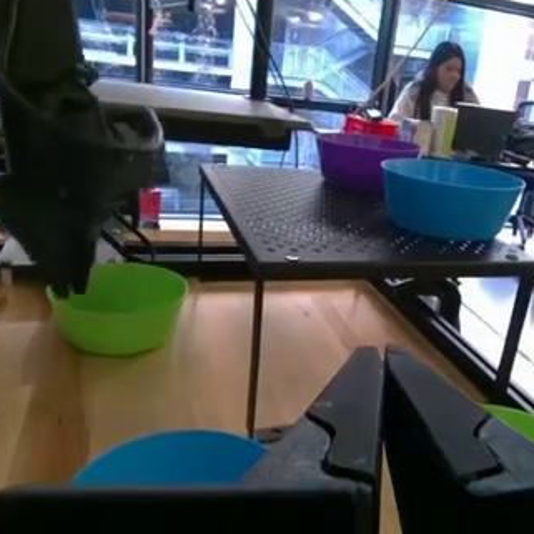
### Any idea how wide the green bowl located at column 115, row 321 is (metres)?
0.105 m.

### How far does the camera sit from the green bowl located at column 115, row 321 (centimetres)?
44.9 cm.

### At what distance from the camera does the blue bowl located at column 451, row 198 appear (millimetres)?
415 mm.

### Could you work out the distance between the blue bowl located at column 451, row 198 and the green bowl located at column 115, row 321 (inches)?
11.5 in.

